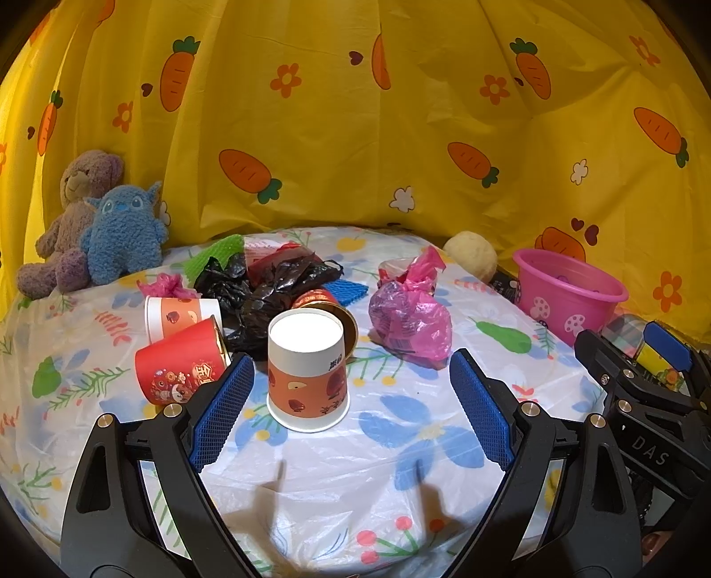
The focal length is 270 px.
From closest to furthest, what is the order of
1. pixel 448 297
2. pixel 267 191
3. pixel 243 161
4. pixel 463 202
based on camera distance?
pixel 448 297
pixel 243 161
pixel 267 191
pixel 463 202

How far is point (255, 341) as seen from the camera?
0.828 feet

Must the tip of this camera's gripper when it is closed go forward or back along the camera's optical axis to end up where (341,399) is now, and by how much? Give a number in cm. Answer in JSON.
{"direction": "forward", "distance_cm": 7.0}

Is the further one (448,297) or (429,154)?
(429,154)

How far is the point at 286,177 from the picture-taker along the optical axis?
1.827ft

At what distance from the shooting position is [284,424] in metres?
0.191

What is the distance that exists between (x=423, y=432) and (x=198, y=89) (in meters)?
0.604

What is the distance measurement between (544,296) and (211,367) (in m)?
0.425

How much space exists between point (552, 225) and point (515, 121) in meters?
0.299

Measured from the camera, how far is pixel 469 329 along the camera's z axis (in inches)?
13.02

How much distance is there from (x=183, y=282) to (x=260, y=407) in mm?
292

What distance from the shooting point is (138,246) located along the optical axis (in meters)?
0.387

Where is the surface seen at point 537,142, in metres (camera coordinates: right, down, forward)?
(0.509, -0.388, 0.538)

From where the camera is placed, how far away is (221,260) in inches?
13.29

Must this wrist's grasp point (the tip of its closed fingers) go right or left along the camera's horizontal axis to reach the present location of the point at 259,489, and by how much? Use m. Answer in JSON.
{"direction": "left", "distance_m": 0.063}

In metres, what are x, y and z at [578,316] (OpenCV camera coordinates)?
(0.329, 0.048, 0.290)

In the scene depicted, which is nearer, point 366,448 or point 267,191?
point 366,448

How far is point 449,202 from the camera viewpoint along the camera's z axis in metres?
0.652

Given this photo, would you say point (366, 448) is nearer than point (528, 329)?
Yes

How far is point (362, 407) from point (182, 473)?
0.624 feet

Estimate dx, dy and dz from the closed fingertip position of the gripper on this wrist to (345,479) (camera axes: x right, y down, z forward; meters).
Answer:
(-0.004, 0.103, 0.024)

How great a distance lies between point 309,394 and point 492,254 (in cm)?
55.6

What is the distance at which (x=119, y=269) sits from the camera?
14.65 inches

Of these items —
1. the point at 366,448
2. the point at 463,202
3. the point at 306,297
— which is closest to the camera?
the point at 366,448

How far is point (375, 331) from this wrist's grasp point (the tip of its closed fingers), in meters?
0.191

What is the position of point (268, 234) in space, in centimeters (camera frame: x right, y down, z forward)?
(-18.0, -10.4, 55.7)

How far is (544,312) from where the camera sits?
0.335 meters
